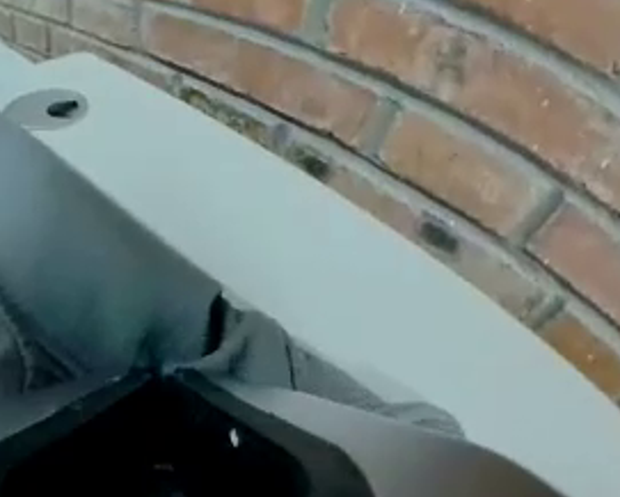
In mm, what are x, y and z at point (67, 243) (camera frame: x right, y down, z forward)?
(-92, 0, 112)

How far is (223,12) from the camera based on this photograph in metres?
0.229

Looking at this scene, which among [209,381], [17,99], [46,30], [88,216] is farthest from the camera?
[46,30]

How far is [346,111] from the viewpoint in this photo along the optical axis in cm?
24.4

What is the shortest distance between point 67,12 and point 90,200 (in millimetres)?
353

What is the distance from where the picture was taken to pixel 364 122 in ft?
0.801

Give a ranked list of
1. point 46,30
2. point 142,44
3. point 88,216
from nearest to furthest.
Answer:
1. point 88,216
2. point 142,44
3. point 46,30

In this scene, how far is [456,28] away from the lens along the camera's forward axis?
7.35 inches

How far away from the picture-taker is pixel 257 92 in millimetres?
262

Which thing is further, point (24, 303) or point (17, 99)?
point (17, 99)

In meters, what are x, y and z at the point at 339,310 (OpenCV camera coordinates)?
(0.014, 0.027, 0.163)

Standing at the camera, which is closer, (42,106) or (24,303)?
(24,303)

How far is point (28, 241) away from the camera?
4.19 inches

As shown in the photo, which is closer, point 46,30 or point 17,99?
point 17,99

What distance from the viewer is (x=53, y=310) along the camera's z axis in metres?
0.103

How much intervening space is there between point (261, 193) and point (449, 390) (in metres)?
0.135

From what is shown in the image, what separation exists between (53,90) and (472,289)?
0.322 metres

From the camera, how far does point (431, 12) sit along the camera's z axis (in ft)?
0.611

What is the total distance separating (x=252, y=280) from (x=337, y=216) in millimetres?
72

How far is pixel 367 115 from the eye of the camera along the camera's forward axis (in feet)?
0.788

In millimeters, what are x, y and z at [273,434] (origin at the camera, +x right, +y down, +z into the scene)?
(-6, 40, 74)

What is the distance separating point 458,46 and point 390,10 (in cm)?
4.5

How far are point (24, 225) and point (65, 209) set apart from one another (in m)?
0.020
